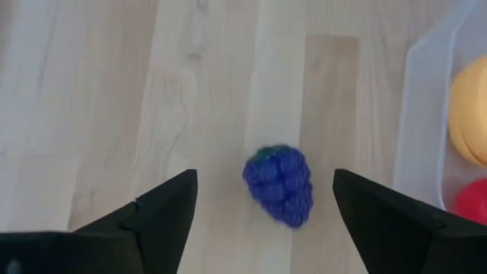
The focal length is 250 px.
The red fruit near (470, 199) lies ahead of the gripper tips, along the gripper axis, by 56 mm.
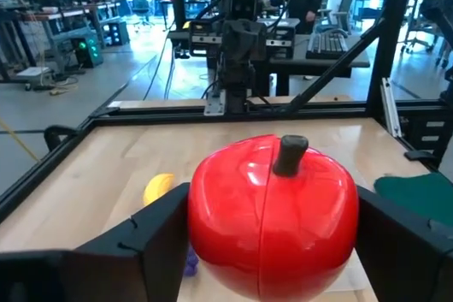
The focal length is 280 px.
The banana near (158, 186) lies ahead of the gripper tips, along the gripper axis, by 299 mm.
